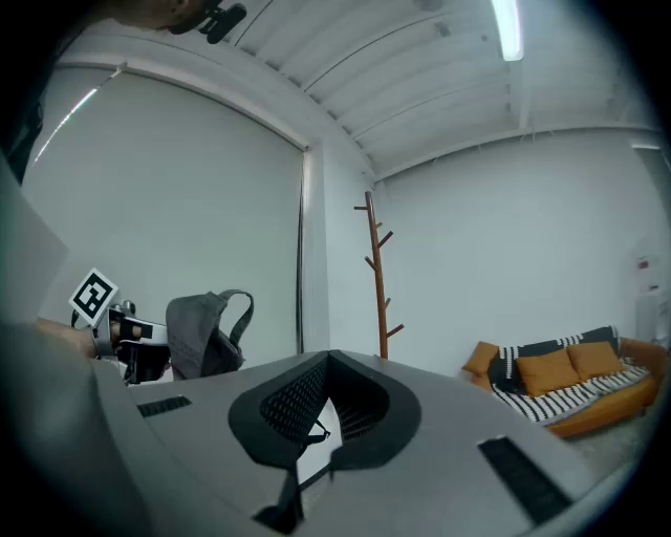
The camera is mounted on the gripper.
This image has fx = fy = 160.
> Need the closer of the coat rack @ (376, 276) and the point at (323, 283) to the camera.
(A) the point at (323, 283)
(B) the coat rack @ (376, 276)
B
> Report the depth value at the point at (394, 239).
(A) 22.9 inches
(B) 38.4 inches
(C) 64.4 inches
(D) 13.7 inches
C
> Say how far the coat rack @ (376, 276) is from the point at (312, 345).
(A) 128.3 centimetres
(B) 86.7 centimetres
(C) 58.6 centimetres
C
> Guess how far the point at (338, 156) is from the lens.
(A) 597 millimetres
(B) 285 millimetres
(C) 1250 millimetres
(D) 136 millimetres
C
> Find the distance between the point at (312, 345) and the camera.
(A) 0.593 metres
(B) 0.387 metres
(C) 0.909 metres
C
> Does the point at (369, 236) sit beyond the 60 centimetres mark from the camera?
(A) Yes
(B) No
A
